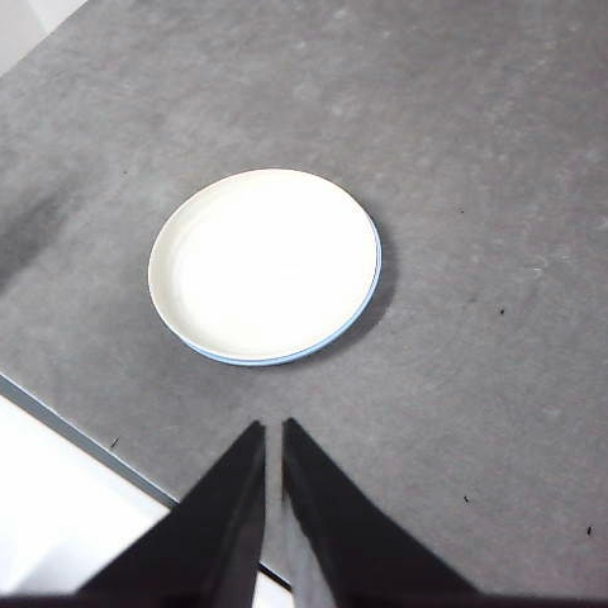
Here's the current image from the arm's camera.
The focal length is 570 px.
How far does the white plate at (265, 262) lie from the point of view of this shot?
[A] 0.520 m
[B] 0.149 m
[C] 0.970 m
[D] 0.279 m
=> A
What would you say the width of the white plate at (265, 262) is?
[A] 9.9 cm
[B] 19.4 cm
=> B
